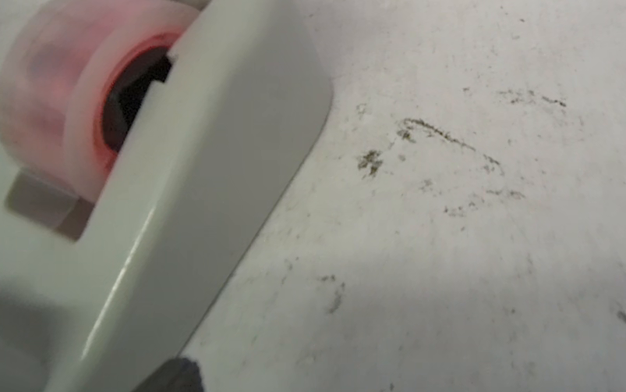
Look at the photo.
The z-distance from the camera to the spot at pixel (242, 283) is 0.156 meters.
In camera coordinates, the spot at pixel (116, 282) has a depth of 0.129 meters.
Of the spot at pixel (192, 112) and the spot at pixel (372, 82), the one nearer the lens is the spot at pixel (192, 112).
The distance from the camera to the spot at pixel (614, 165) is 0.146 meters.
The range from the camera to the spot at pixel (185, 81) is 0.130 meters.
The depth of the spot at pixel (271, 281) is 0.155 meters.
